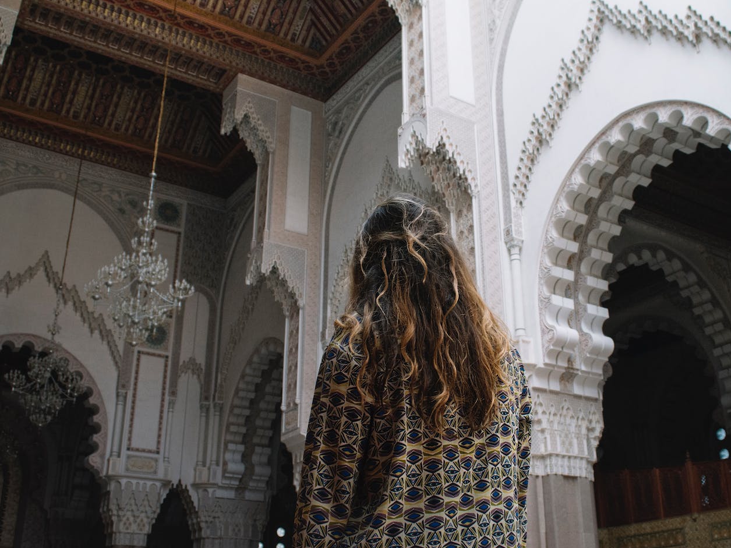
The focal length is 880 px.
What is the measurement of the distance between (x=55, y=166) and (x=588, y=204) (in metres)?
7.04

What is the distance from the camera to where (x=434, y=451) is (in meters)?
1.29

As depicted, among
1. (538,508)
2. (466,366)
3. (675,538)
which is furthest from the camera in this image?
(675,538)

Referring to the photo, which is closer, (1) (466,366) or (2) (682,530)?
(1) (466,366)

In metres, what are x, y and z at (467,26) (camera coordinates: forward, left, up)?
(7.05, -0.83, 2.02)

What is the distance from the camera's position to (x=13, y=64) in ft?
33.0

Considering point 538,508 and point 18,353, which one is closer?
point 538,508

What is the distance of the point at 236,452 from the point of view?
1052 centimetres

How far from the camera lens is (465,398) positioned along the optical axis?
1331mm

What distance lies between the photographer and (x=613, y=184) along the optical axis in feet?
19.8

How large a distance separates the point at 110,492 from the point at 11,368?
11.8 feet

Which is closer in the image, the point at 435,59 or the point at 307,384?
the point at 435,59

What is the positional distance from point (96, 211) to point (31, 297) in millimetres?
1372

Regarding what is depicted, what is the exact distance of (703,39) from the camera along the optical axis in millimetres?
5154

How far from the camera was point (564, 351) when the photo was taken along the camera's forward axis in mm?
6011

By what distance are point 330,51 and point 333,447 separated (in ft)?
26.5

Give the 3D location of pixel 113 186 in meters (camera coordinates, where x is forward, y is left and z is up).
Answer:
(11.00, 3.10, 1.08)

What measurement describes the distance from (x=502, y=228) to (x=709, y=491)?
267 centimetres

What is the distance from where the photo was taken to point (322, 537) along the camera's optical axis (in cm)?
124

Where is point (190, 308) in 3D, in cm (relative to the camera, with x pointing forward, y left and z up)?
(1104, 216, -42)

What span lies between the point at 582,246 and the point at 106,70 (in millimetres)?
6506

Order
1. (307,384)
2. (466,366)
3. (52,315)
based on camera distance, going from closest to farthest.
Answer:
1. (466,366)
2. (307,384)
3. (52,315)

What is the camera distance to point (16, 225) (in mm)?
10167
